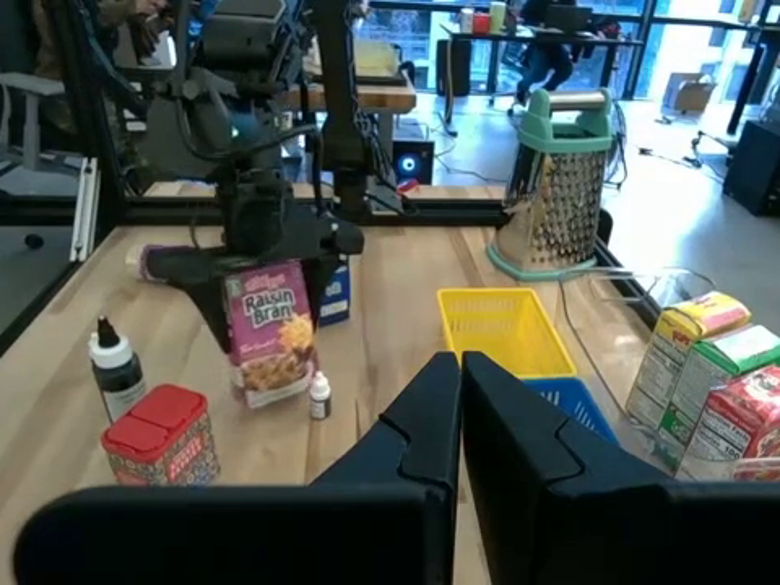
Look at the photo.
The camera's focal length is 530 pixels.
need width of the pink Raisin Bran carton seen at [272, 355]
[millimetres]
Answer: 74 millimetres
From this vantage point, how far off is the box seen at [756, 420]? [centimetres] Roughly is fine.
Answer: 34 centimetres
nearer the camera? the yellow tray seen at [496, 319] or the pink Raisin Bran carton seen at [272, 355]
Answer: the pink Raisin Bran carton
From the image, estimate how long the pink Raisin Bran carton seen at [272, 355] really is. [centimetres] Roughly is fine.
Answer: 13 centimetres
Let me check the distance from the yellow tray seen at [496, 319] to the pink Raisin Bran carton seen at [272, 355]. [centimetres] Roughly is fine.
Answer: 26 centimetres
